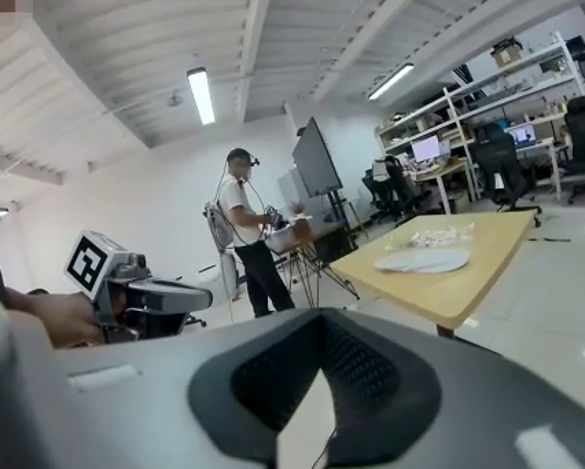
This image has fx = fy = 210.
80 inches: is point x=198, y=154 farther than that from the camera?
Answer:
Yes
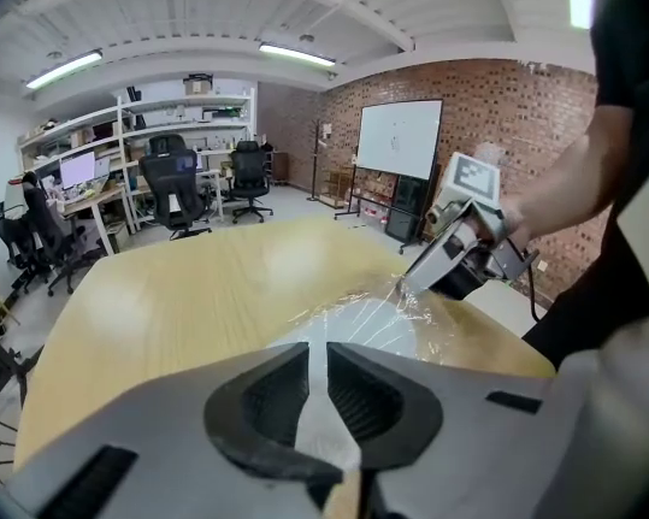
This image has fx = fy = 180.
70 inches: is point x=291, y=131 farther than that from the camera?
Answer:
Yes
